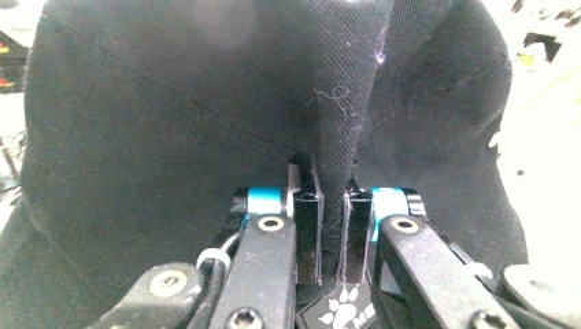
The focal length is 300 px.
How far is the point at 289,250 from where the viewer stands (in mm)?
66

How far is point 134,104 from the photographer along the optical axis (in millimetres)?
156

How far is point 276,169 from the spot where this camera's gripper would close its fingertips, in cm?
5.3

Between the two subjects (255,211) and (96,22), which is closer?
(255,211)

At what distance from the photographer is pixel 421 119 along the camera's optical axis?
0.572ft

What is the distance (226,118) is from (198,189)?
43 mm

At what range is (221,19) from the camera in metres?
0.124

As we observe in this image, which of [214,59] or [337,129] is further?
[214,59]

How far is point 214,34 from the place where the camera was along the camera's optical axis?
13.1 cm

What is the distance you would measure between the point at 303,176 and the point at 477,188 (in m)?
0.149

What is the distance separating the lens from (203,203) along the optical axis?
0.167 meters

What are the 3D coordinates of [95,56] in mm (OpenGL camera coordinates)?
(-99, 55, -149)

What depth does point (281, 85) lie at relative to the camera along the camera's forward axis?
13.9 cm

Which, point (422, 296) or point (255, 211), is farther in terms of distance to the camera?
point (255, 211)

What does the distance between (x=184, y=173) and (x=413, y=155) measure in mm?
134

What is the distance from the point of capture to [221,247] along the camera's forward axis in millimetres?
72

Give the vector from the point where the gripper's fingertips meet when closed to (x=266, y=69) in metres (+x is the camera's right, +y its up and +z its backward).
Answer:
(-0.021, 0.051, -0.023)

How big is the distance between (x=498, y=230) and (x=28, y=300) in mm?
286

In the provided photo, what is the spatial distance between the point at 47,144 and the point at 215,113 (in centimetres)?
9.6

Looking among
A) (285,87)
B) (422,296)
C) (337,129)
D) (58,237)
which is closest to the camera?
(422,296)

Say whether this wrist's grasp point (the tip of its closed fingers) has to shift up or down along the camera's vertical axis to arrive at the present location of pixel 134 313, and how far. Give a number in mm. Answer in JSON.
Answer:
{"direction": "down", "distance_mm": 19}

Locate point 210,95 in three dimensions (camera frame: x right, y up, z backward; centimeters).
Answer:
(-4.1, 3.6, -15.2)

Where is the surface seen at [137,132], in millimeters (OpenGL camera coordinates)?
(-83, 17, -160)

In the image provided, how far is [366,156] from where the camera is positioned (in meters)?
0.171

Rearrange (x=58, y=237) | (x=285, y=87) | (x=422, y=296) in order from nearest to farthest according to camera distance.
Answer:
(x=422, y=296) → (x=285, y=87) → (x=58, y=237)

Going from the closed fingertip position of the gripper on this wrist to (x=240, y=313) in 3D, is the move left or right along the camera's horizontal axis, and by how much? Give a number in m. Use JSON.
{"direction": "left", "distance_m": 0.018}

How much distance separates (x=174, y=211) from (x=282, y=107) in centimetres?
8.5
